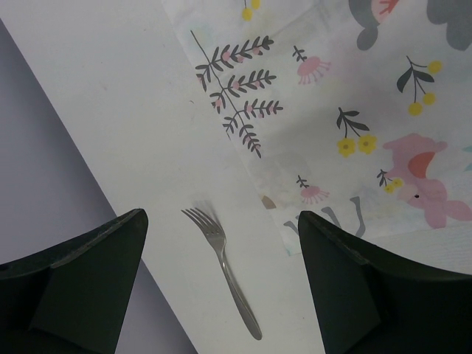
With respect to the gripper tips, the lateral displacement of the metal fork is 1.8 centimeters left.
